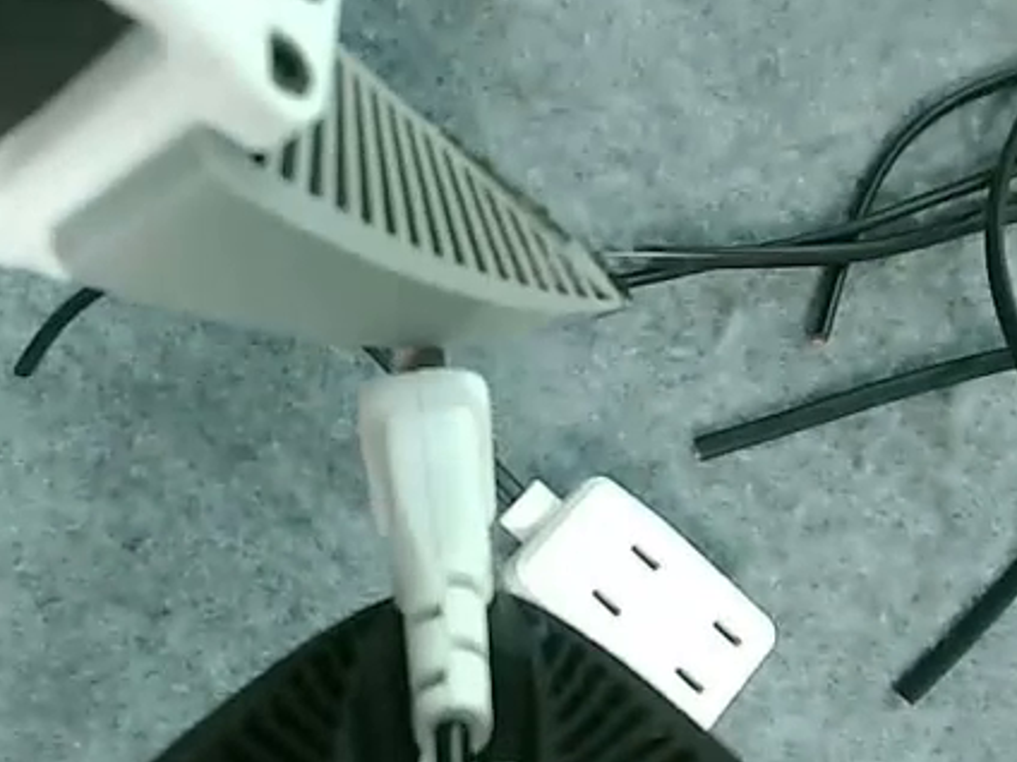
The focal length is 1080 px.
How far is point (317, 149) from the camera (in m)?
0.100
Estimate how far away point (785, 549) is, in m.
0.229
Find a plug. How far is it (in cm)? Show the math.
Position in the image: (612, 571)
Endpoints: (516, 504), (753, 672)
Span in the image = √((753 - 516)² + (672 - 504)²) = 291 px
Actual span ≈ 5.5 cm
Distance = focal length · actual span / span in the image = 1080 · 5.5 / 291 = 20.4 cm
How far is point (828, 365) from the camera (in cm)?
23.7
